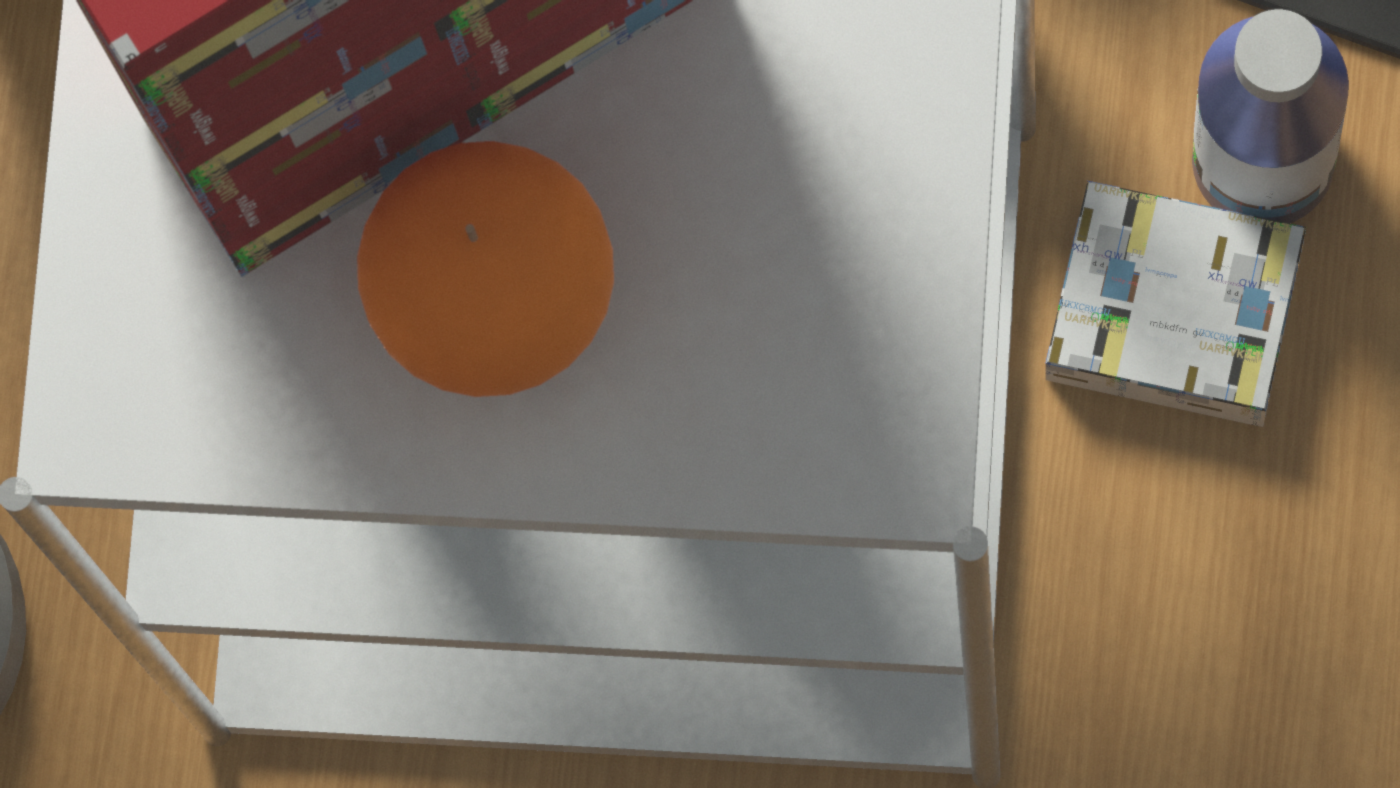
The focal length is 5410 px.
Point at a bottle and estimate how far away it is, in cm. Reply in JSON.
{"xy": [1269, 117], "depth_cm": 191.0}
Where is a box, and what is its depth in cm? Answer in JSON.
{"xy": [1175, 303], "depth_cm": 198.5}
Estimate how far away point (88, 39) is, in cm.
163.9
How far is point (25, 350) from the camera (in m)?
2.036
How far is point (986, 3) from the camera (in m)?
1.624
